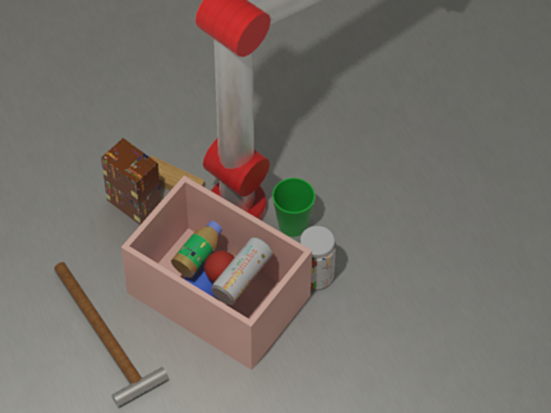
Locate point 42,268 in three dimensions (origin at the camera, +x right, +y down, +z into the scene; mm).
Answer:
(-463, 124, 3428)

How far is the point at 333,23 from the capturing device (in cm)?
377.7

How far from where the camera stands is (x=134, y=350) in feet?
10.918

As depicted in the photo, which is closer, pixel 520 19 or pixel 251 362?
pixel 251 362

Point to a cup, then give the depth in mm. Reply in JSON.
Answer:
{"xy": [293, 205], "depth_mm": 3482}

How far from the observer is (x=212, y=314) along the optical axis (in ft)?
10.593

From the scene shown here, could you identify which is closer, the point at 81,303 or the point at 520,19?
the point at 81,303

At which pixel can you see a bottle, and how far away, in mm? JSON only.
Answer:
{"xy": [196, 249], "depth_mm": 3280}

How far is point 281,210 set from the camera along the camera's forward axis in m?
3.383

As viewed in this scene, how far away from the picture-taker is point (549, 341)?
334.4cm

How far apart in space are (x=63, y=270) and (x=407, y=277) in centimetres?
68.1

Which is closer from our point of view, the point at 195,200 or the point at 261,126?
the point at 195,200

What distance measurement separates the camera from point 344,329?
3356mm

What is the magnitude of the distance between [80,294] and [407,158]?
29.13 inches

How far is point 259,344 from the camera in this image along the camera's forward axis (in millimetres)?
3266

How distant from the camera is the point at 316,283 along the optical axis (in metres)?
3.379

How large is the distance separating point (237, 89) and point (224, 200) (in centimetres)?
28.1

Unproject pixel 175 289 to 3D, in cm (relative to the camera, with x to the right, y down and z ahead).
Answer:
(-18.9, 15.6, 324.8)

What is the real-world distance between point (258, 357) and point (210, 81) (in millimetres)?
685
